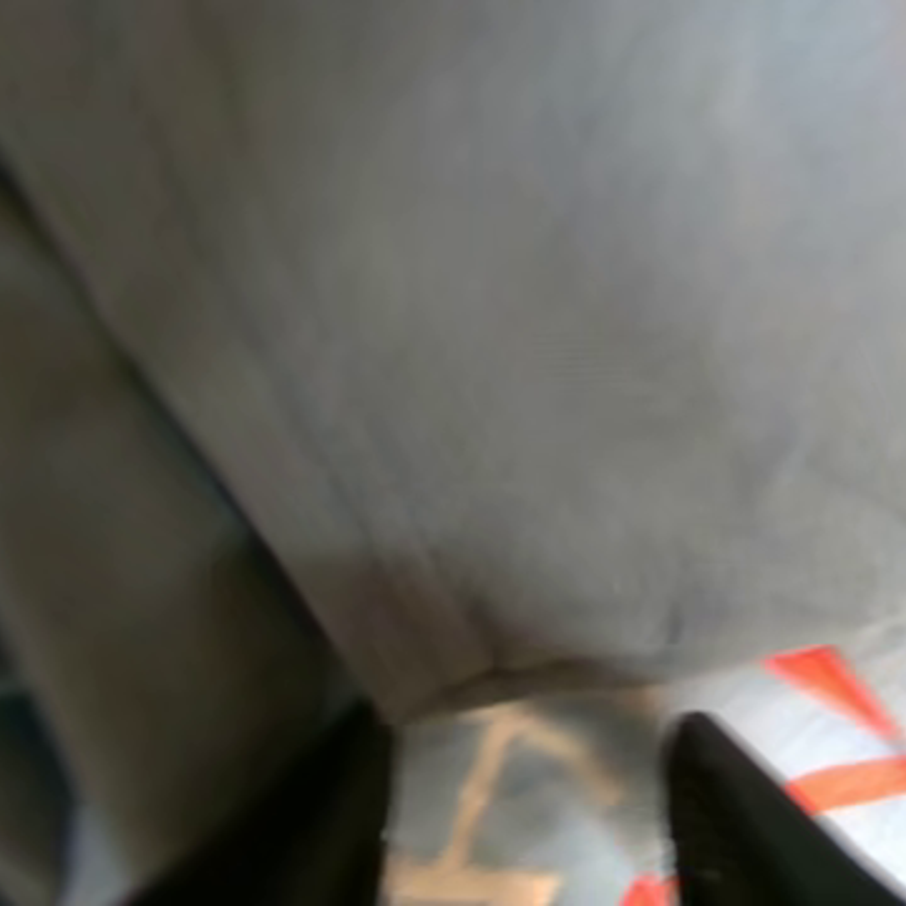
You point straight at the grey cloth located at 542,273 after moving 0.001 m right and 0.051 m up.
Projected onto the approach axis, the distance from the fingertips to the grey cloth located at 542,273 comes to 0.018 m.
